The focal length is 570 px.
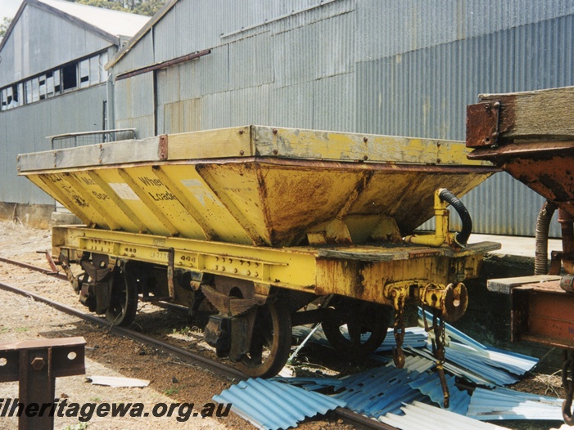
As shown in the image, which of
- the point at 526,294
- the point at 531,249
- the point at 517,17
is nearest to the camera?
the point at 526,294

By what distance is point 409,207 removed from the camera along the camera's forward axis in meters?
6.07

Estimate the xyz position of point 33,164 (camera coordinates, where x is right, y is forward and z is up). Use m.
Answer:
(-3.76, 8.47, 0.75)

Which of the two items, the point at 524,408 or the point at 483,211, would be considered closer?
the point at 524,408

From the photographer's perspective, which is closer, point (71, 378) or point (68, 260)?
point (71, 378)

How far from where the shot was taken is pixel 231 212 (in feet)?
17.5

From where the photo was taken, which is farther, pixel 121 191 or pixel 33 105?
pixel 33 105

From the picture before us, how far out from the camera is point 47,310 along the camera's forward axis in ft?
32.0

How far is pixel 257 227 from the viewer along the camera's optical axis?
17.1 feet

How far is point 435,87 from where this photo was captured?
989 cm

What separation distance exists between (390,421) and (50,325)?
5.90 meters

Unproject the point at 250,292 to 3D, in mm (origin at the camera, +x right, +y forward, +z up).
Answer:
(-359, 5688, -770)

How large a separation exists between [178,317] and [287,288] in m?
4.34

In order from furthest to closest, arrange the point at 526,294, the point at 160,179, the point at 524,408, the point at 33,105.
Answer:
the point at 33,105 → the point at 160,179 → the point at 524,408 → the point at 526,294

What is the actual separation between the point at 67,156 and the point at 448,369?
18.0 feet

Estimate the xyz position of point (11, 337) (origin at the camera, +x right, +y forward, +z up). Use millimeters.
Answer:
(-3808, 7918, -1695)

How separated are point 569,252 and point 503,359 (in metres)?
3.56

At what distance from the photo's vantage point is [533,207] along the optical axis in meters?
8.51

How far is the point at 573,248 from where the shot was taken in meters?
3.25

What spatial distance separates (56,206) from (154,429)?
20.2 m

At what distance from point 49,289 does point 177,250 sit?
637 cm

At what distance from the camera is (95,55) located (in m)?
21.8

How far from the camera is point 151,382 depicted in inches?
236
